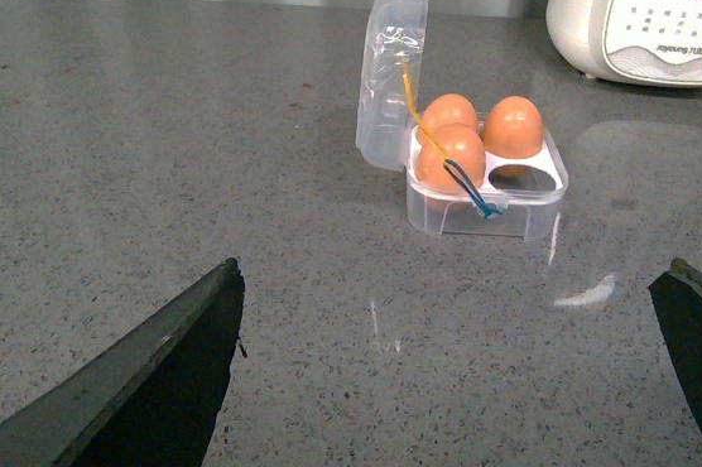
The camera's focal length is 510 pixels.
Question: What's the straight-line gap from fingertip to the box located at (528, 198) in centimeters? Roughly is fine.
Answer: 20

Question: The egg located at (514, 126): how far in front of the fingers, along the direction the hand points in centimeters? Roughly is fine.
Answer: 22

Question: can u tell if the egg located at (514, 126) is left or right of gripper
Answer: right

